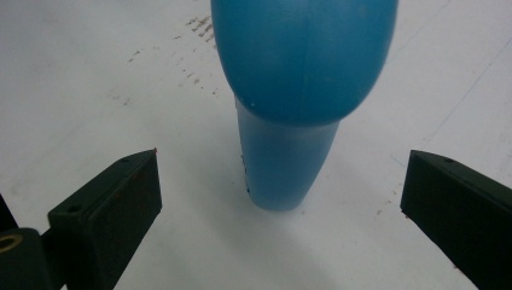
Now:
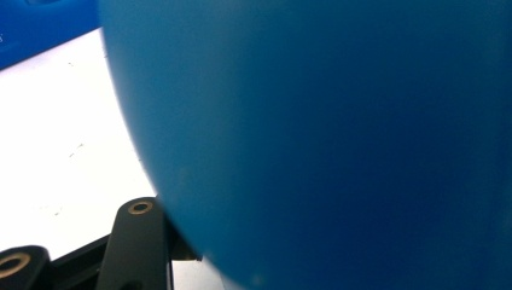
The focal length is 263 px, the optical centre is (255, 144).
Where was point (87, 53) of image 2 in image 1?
out of view
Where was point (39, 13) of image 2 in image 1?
out of view
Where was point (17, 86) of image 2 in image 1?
out of view
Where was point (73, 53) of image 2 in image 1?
out of view
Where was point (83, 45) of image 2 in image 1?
out of view
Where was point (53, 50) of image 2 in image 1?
out of view
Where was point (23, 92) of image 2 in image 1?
out of view
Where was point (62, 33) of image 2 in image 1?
out of view
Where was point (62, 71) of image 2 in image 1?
out of view
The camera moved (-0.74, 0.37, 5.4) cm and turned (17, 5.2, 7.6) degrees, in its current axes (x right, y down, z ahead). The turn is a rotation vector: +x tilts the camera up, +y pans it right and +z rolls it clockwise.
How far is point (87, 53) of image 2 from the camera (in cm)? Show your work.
Same point in image 1: out of view, so can't triangulate
Estimated depth ≈ 31.8 cm
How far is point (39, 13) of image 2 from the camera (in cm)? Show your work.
Same point in image 1: out of view, so can't triangulate
Estimated depth ≈ 30.2 cm
